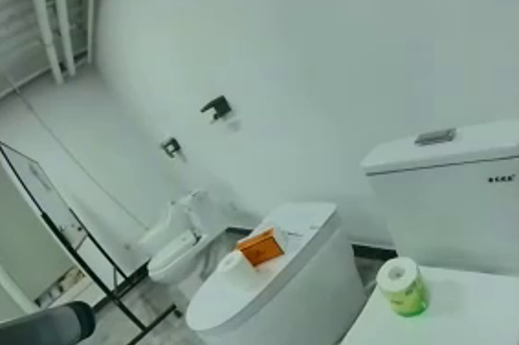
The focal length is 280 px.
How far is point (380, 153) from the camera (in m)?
0.65
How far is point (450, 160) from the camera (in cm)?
48.9
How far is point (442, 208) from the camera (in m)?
0.57
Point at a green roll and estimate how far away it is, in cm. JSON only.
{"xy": [398, 289], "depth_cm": 53.2}
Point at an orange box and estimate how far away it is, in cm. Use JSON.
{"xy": [261, 244], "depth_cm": 95.2}
